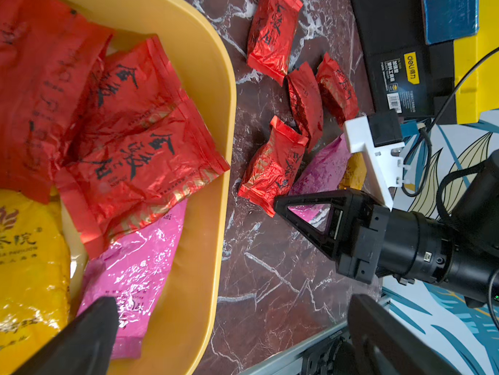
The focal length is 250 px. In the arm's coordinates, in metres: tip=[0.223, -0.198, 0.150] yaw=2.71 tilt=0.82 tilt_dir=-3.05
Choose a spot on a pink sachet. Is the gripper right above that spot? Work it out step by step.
Pink sachet: pixel (127, 274)
Where the gripper would land: (133, 234)
Offset right in the image ≈ -0.004 m
Offset up in the image ≈ -0.026 m
Image right, in the arm's axes = (cos(yaw), sin(yaw)) = (cos(2.71), sin(2.71)) = (-0.908, 0.418)
Image up, in the arm's axes = (-sin(yaw), cos(yaw)) = (-0.418, -0.908)
Move = offset right · image right + offset up · image up = -0.004 · (-0.908, 0.418) + (-0.026) · (-0.418, -0.908) = (0.014, 0.022) m
Target = tip + move = (0.223, -0.198) + (0.014, 0.022) = (0.237, -0.176) m
Length of the move = √(0.014² + 0.022²) = 0.026 m
Lined up (within 0.02 m)? 0.026 ≥ 0.02, so no
